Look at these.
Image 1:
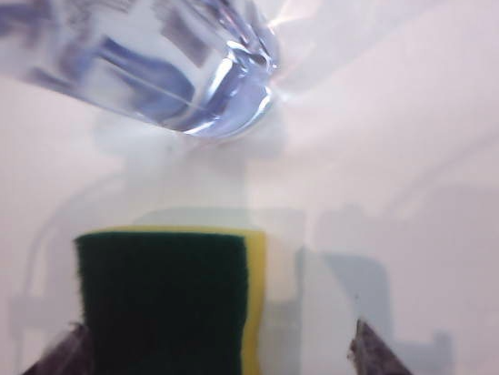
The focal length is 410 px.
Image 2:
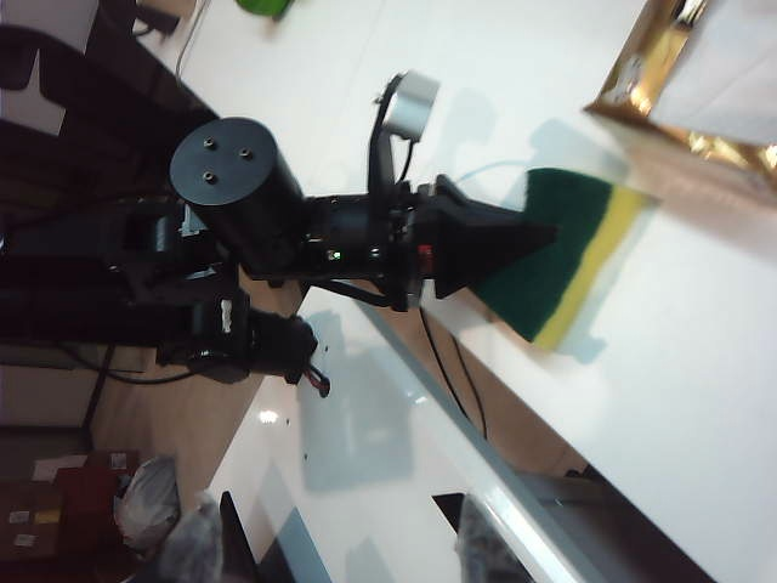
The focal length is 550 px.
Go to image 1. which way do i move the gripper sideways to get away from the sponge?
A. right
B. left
A. right
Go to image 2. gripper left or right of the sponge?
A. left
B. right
A. left
